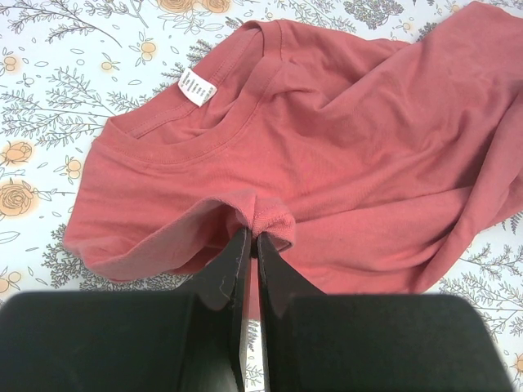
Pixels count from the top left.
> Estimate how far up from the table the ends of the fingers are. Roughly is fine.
Roughly 134 millimeters
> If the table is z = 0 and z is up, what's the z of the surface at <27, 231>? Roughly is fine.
Roughly 0 millimeters
